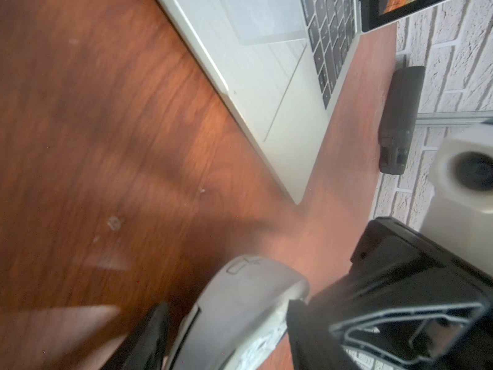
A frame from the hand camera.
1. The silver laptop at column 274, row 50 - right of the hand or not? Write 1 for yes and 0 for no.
1
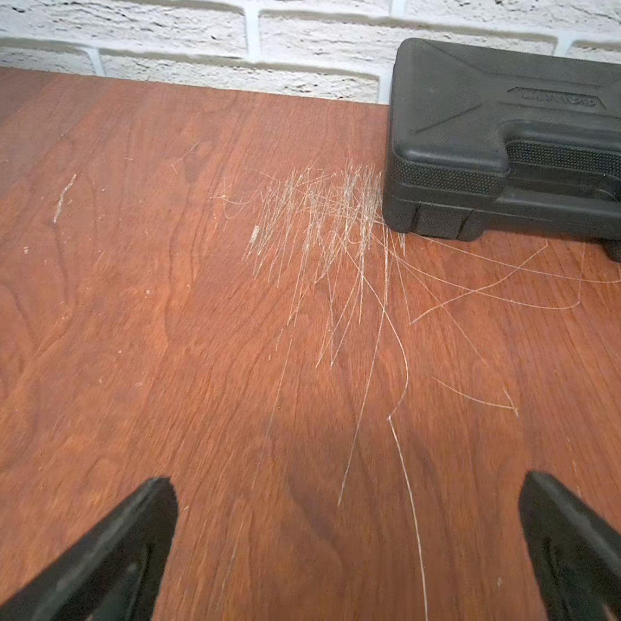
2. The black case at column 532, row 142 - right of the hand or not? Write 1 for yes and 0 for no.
1
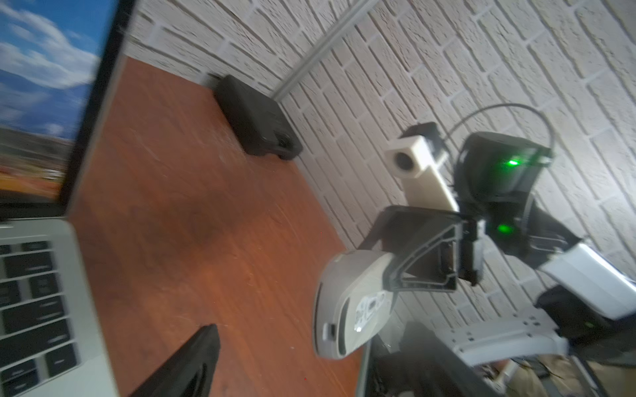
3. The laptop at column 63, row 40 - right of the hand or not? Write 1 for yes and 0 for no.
0
